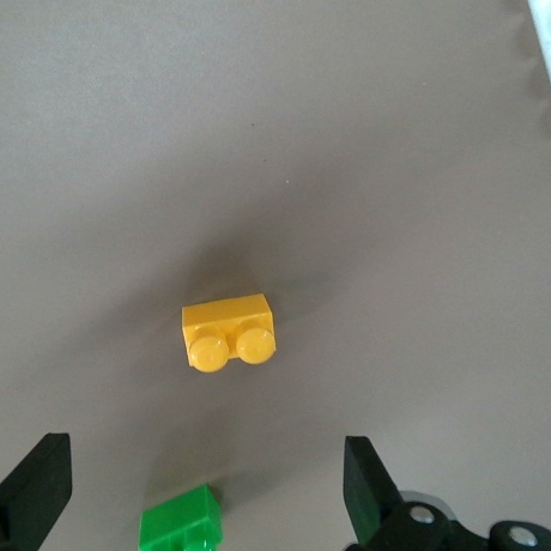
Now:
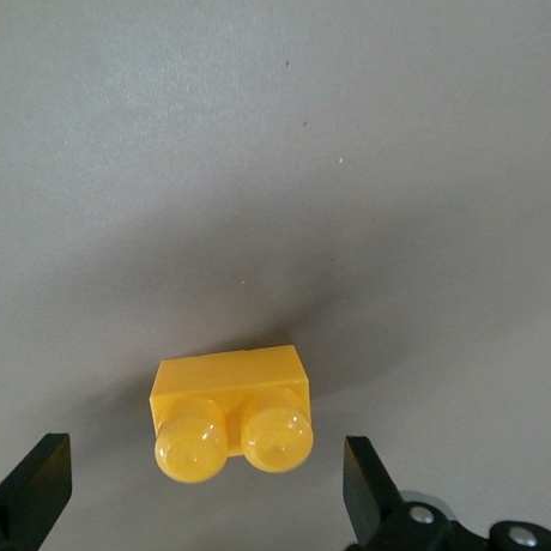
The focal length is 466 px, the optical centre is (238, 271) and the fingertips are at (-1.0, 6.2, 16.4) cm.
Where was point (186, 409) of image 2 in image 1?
[203, 333]
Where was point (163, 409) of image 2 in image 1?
[190, 334]
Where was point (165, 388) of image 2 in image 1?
[189, 323]
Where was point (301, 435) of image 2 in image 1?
[269, 342]
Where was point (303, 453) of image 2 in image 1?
[271, 351]
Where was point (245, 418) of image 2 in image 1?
[237, 336]
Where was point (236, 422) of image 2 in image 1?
[232, 338]
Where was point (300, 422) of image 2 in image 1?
[268, 336]
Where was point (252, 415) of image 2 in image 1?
[241, 333]
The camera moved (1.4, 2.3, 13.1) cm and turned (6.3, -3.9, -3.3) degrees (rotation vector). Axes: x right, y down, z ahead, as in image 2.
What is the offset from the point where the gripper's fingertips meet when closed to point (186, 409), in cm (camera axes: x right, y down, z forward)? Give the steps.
In image 1: (203, 333)
Lens distortion: small
Corrected for the turn = (203, 333) rotated by (-6.3, 3.9, 3.3) degrees = (229, 385)
Parallax in x = 229 - 186 = 43 px
Pixels from centre = 229 - 238 = -9 px
Depth = (focal length * move right - pixels from centre * move ahead) / parallax = (466 * 1.4 - (-9) * 13.1) / 43 = (652.4 - (-117.9)) / 43 = 770.3 / 43 = 17.9 cm
Right of the camera = (x - centre x) * depth / focal length = (186 - 238) * 17.9 / 466 = -2.0 cm
Down from the camera = (y - centre y) * depth / focal length = (409 - 271) * 17.9 / 466 = 5.3 cm
From the fingertips = (right, down, depth) - fingertips = (-2.0, 5.3, 17.9) - (-1.0, 6.2, 16.4) = (-1.0, -0.9, 1.5) cm
Between the fingers? no
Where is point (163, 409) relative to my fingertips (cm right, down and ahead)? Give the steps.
In image 1: (190, 334)
Lens distortion: small
Corrected for the turn = (190, 334) rotated by (-6.3, 3.9, 3.3) degrees = (216, 385)
Parallax in x = 216 - 163 = 53 px
Pixels from centre = 216 - 238 = -22 px
Depth = (focal length * move right - pixels from centre * move ahead) / parallax = (466 * 1.4 - (-22) * 13.1) / 53 = (652.4 - (-288.2)) / 53 = 940.6 / 53 = 17.7 cm
Right of the camera = (x - centre x) * depth / focal length = (163 - 238) * 17.7 / 466 = -2.8 cm
Down from the camera = (y - centre y) * depth / focal length = (409 - 271) * 17.7 / 466 = 5.2 cm
From the fingertips = (right, down, depth) - fingertips = (-2.8, 5.2, 17.7) - (-1.0, 6.2, 16.4) = (-1.8, -1.0, 1.3) cm
Between the fingers? maybe
